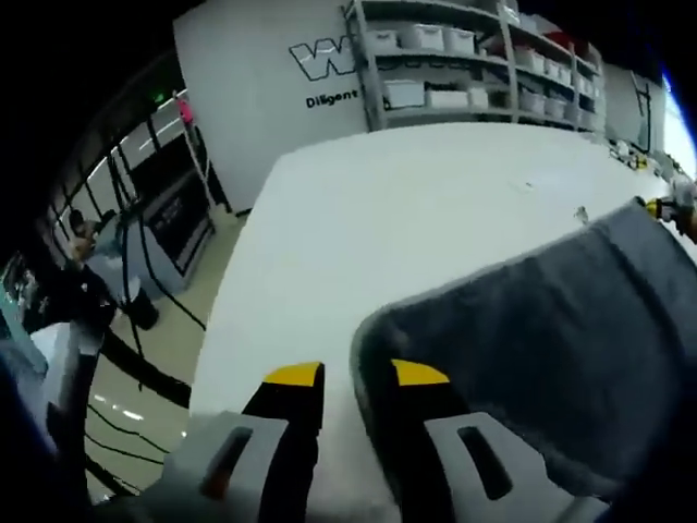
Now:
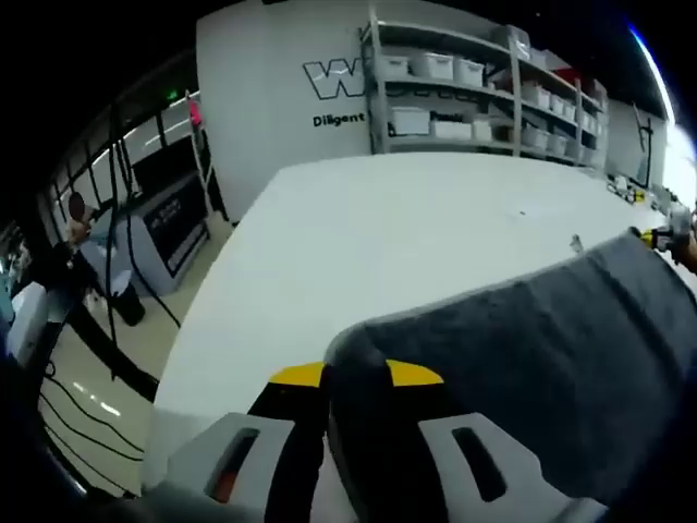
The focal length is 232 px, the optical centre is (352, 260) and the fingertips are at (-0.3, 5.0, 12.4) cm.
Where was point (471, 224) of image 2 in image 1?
[479, 199]
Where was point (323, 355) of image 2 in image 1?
[351, 343]
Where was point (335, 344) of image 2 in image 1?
[362, 330]
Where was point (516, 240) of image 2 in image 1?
[524, 213]
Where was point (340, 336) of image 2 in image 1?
[365, 321]
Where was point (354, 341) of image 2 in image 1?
[382, 328]
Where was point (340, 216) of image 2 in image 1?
[349, 199]
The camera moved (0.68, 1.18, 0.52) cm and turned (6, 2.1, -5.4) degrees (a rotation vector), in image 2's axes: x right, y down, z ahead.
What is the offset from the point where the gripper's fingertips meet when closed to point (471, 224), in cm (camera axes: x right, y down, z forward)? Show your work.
Same point in image 1: (479, 199)
Lens distortion: too large to triangulate
Depth ≈ 29.1 cm
Right of the camera ≈ 16.5 cm
Down from the camera ≈ -5.0 cm
Offset = (right, down, depth) - fingertips = (16.5, -5.0, 29.1) - (-0.3, 5.0, 12.4) = (16.8, -10.0, 16.7) cm
Between the fingers? no
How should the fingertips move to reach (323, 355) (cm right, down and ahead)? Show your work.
Same point in image 1: (351, 343)
Lens distortion: too large to triangulate
Depth ≈ 15.5 cm
Right of the camera ≈ -2.1 cm
Down from the camera ≈ 6.8 cm
Offset = (right, down, depth) - fingertips = (-2.1, 6.8, 15.5) - (-0.3, 5.0, 12.4) = (-1.8, 1.8, 3.1) cm
Between the fingers? no
